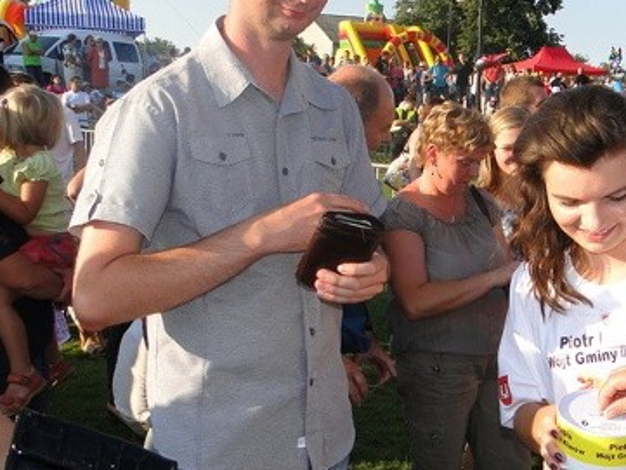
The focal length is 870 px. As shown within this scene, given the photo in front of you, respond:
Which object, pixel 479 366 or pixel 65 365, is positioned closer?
pixel 479 366

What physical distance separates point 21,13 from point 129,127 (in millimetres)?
32963

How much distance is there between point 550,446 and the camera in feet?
6.05

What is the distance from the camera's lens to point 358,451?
18.5 feet

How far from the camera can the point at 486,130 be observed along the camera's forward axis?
3642 mm

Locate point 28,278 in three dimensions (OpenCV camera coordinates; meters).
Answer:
(-1.27, 0.20, 4.05)

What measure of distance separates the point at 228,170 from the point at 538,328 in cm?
88

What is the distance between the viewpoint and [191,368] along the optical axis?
2150 millimetres

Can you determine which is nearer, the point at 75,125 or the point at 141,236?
the point at 141,236

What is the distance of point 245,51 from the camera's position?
227 cm

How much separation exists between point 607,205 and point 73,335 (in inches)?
280

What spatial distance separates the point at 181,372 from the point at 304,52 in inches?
2010

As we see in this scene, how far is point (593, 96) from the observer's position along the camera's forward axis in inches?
82.3

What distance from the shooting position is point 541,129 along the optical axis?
7.01 ft

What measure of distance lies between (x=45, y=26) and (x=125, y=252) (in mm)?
26613

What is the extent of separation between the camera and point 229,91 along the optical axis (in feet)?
7.20

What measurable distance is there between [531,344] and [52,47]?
23.4 meters

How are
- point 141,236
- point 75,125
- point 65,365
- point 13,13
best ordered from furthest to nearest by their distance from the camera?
point 13,13 > point 75,125 > point 65,365 > point 141,236

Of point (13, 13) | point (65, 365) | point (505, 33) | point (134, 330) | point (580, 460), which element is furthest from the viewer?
point (505, 33)

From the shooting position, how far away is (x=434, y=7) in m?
52.6

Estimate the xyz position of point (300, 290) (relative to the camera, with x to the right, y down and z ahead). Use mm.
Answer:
(-29, 142, 2229)

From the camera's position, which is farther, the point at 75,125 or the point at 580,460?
the point at 75,125

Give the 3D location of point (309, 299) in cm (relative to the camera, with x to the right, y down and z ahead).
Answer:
(-1, 16, 223)
